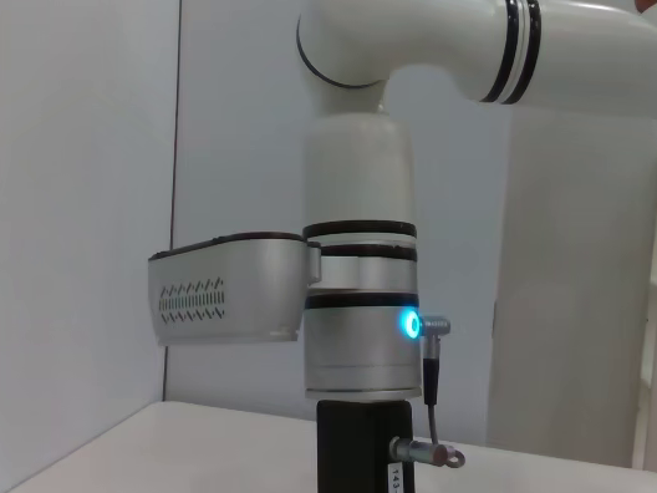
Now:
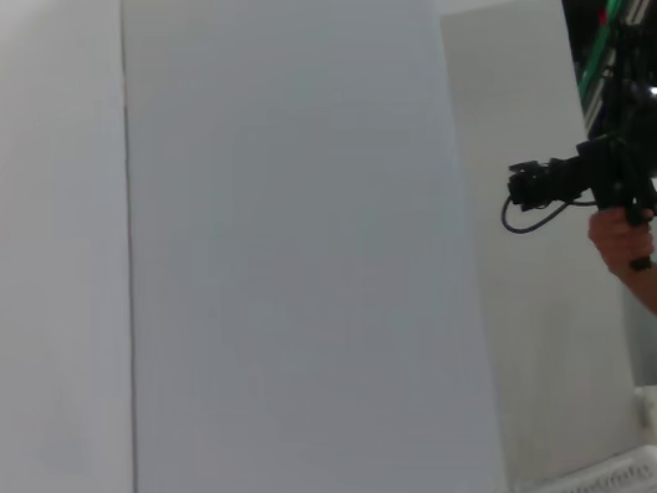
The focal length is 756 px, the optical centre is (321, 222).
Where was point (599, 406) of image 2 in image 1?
[623, 161]
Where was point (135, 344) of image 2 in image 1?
[182, 1]
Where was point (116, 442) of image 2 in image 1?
[159, 85]
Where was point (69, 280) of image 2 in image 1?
out of view
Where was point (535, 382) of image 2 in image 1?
[567, 130]
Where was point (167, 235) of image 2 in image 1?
out of view
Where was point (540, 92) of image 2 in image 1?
out of view
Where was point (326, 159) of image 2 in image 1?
out of view
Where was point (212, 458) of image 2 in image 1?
[243, 115]
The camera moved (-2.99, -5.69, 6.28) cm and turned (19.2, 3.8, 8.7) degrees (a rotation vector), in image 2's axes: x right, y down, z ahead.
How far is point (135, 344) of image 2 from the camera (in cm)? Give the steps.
In image 1: (182, 1)
Lens distortion: small
Without the rotation = (182, 1) rotated by (-19.2, -3.8, -8.7) degrees = (123, 285)
Disparity in y = 285 - 344 = -59 px
Pixels from centre = 285 - 222 = 63 px
Depth = (focal length * move down - pixels from centre * move ahead) / disparity = (756 * (-5.69) - 63 * 6.28) / (-59) = (-4301.64 - 395.64) / (-59) = -4697.28 / (-59) = 79.6 cm
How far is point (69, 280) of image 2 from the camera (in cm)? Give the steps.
In image 1: out of view, so can't triangulate
Estimated depth ~ 70.5 cm
